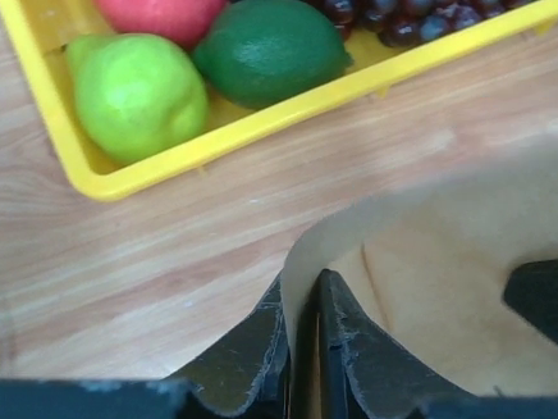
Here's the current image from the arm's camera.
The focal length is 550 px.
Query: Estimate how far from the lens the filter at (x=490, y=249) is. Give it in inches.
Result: 6.1 inches
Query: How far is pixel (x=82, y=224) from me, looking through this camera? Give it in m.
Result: 0.342 meters
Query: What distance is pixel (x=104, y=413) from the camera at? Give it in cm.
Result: 3.3 centimeters
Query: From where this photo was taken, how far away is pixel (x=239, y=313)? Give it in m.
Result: 0.338 meters
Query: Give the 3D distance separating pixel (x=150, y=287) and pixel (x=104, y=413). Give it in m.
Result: 0.314 meters
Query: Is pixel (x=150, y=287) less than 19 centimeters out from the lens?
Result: no
